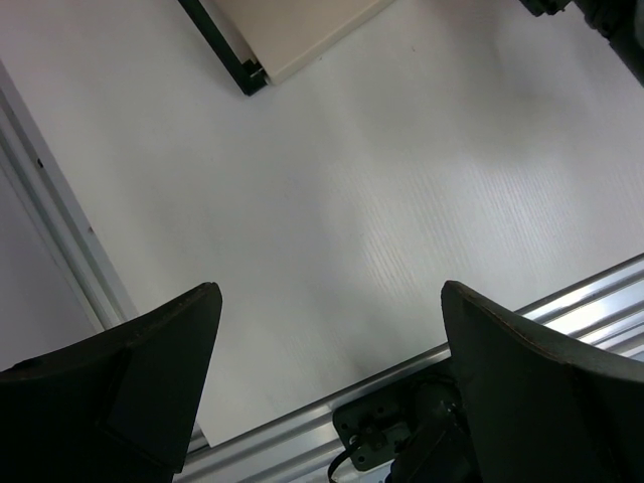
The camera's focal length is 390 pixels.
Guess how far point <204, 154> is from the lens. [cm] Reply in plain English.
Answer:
Looking through the camera, point <204, 154> is about 37.0 centimetres away.
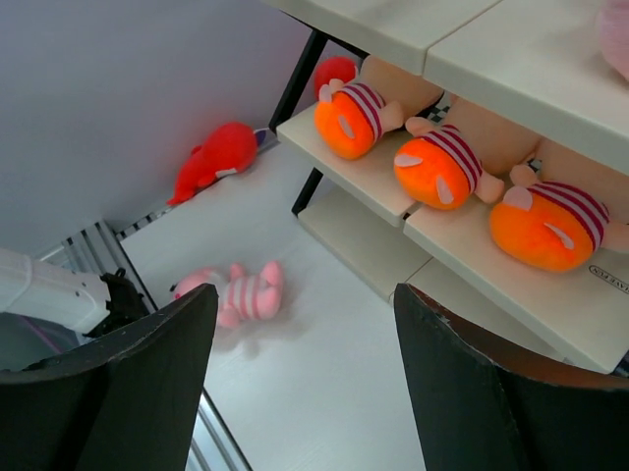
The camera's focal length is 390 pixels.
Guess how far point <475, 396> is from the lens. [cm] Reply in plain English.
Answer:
Looking through the camera, point <475, 396> is about 7.7 centimetres away.
